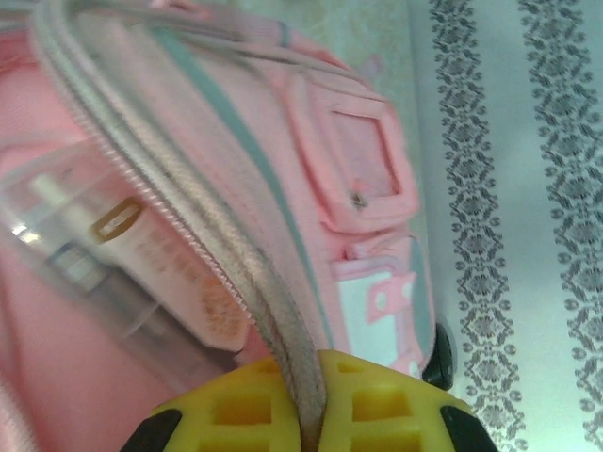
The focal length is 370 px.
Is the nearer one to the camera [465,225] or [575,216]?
[575,216]

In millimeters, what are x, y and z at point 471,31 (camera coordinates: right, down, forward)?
(279, -326, 602)

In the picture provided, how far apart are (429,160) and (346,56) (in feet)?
0.773

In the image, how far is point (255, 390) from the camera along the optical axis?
0.071 meters

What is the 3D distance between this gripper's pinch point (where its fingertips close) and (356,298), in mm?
132

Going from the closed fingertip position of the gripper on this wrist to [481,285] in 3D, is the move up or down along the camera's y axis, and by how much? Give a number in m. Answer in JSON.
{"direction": "down", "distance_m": 0.046}

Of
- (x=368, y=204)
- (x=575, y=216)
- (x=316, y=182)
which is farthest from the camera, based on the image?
(x=575, y=216)

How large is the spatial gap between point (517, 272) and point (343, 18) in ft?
1.369

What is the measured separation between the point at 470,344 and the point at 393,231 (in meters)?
0.357

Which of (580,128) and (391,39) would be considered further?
(391,39)

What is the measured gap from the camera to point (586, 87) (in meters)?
0.491

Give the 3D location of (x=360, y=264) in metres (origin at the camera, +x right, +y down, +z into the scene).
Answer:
(0.036, 0.021, 0.227)

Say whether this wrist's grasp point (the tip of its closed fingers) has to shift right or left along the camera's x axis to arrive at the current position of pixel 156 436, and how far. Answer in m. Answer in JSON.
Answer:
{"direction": "left", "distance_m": 0.024}

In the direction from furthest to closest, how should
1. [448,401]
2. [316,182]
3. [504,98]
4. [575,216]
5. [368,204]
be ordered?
[504,98]
[575,216]
[368,204]
[316,182]
[448,401]

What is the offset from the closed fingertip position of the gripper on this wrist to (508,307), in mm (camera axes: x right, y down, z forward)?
(287, 72, 418)

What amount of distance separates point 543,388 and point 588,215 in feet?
0.756

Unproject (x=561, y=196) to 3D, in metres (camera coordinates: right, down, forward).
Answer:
(0.348, -0.045, 0.492)

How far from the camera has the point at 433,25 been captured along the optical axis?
64.6 centimetres

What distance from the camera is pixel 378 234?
254 millimetres

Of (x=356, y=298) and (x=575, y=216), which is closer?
(x=356, y=298)

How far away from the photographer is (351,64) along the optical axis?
1.575 feet

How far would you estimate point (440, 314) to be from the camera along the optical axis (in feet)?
1.860

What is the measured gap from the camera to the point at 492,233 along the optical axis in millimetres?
538

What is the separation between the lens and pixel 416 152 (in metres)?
0.605

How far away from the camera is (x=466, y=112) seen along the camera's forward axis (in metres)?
0.587

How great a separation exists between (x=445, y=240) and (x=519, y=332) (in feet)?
0.536

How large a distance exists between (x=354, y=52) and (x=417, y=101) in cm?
20.1
